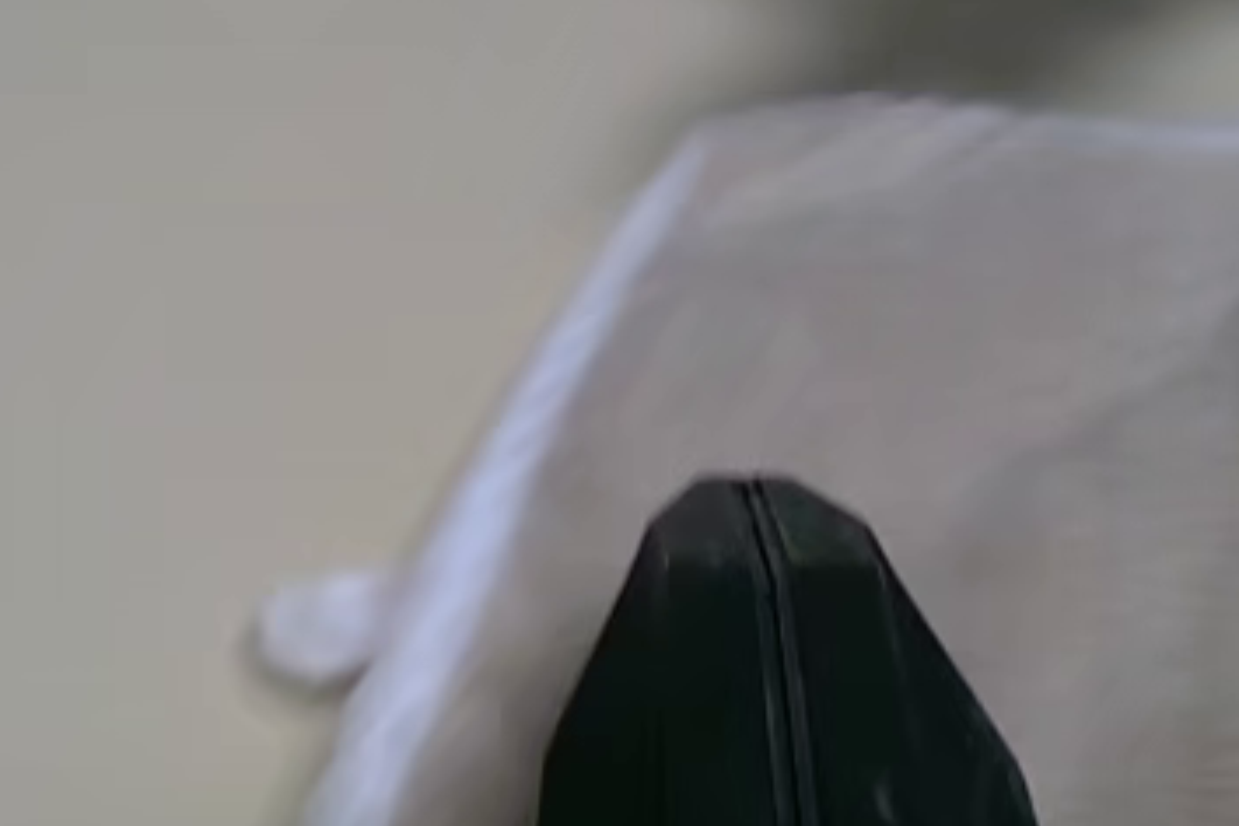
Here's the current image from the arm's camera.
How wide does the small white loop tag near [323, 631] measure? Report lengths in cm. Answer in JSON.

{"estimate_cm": 1.8}

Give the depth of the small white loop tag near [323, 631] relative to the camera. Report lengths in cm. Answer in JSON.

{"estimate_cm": 19.4}

